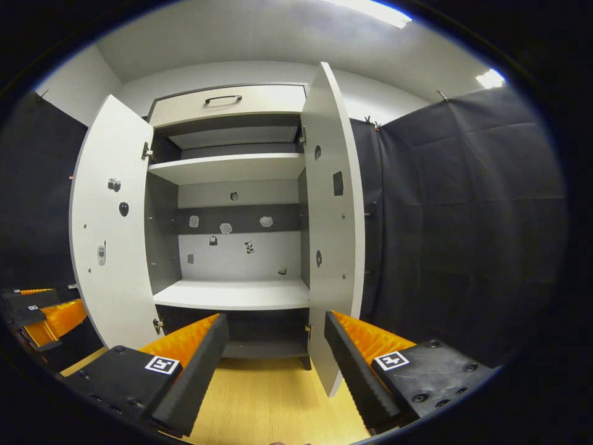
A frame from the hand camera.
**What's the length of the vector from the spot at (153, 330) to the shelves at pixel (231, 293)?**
Straight line: 29.8 cm.

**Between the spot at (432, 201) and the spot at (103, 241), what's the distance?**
approx 126.4 cm

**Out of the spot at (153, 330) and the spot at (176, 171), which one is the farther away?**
The spot at (176, 171).

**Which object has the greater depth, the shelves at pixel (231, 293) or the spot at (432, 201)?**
The spot at (432, 201) sits farther back.

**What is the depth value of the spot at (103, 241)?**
27.1 cm, roughly.

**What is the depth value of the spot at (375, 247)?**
I'd estimate 108.5 cm.

